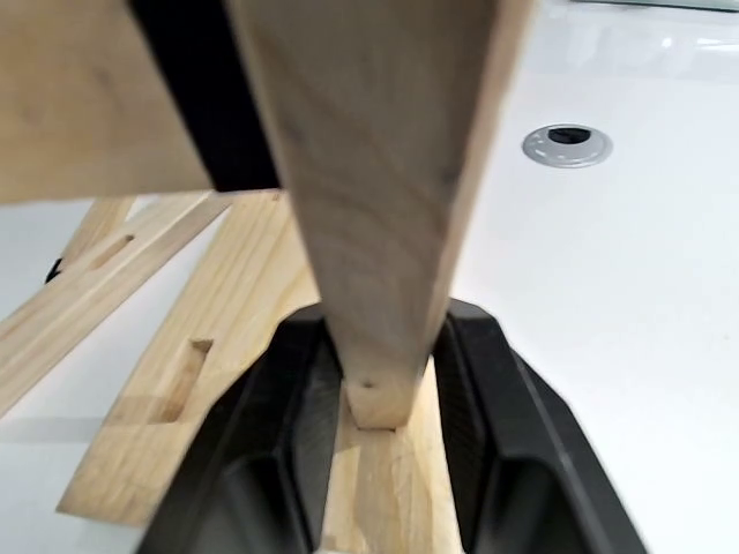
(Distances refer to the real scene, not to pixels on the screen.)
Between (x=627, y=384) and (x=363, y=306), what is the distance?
12.6 centimetres

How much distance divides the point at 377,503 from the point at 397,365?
5.6cm

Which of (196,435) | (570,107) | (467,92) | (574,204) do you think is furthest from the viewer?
(570,107)

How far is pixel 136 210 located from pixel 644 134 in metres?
0.38

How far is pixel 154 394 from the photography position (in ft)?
0.47

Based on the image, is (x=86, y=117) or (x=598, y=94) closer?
(x=86, y=117)

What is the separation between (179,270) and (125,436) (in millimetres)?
118

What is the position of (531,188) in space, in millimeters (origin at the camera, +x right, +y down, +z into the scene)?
(100, -67, 225)

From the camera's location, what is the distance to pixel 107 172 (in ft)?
0.15

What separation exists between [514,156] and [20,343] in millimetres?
318

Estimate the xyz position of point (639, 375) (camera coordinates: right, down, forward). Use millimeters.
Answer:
(102, 32, 136)

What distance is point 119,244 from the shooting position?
22.5 centimetres

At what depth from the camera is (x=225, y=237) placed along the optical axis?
0.21m

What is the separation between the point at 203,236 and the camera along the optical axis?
243mm

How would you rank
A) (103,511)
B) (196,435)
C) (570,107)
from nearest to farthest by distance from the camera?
(196,435), (103,511), (570,107)

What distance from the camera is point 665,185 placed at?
209 millimetres

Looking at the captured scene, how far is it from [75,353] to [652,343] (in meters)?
0.28

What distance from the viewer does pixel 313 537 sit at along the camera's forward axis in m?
0.07

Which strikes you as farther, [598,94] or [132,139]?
[598,94]

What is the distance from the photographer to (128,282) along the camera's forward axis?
8.31 inches

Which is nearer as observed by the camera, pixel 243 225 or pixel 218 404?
pixel 218 404

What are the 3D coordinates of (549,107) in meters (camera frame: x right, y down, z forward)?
(0.145, -0.155, 0.294)

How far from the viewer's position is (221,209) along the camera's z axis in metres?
0.25
